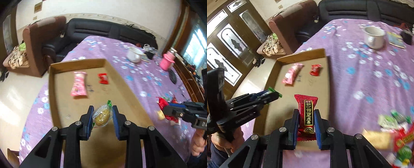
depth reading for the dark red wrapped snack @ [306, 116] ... 110 mm.
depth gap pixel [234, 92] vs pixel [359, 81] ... 2119 mm.
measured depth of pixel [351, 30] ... 381 mm.
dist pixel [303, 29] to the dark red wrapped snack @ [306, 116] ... 1401 mm.
